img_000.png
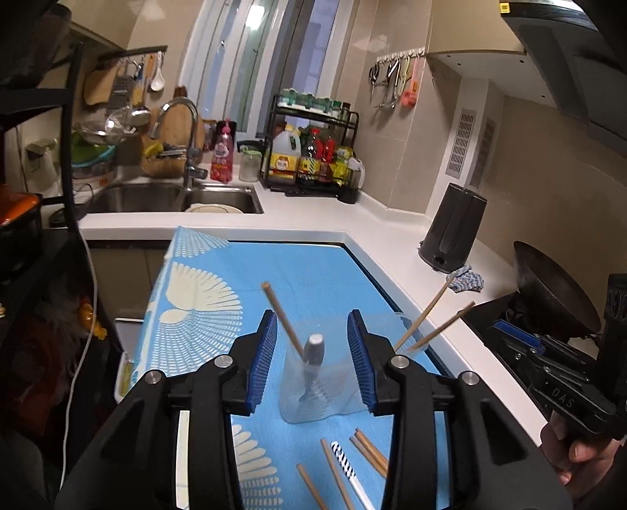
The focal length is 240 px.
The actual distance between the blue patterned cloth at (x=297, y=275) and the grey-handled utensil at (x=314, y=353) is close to 0.381m.
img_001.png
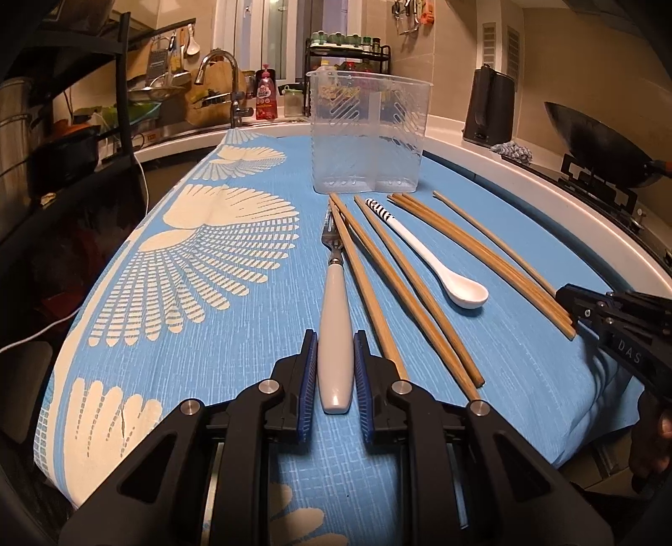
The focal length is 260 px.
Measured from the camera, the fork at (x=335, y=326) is 0.128m away.
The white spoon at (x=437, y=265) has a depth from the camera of 0.176m.
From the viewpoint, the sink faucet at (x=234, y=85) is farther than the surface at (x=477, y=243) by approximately 0.627m.
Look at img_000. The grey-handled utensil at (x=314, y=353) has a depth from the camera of 0.176m.
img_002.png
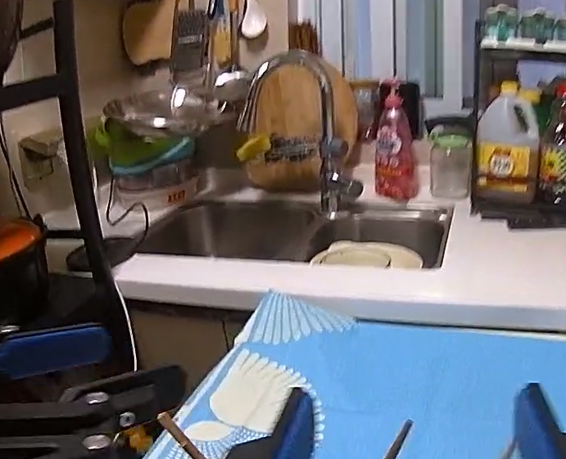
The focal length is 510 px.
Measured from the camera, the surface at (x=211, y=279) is 0.853m away.
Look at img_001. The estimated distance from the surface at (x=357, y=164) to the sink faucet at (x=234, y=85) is 0.982m.
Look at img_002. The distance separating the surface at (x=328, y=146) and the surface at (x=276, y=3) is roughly 0.430m.
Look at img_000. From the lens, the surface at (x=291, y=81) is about 0.996m away.
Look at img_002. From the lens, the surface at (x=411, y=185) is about 1.158m away.
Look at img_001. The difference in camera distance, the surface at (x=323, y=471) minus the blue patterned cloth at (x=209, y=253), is -0.115m.
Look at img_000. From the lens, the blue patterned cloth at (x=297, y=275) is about 0.554m away.
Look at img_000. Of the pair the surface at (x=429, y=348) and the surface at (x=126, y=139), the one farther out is the surface at (x=126, y=139).
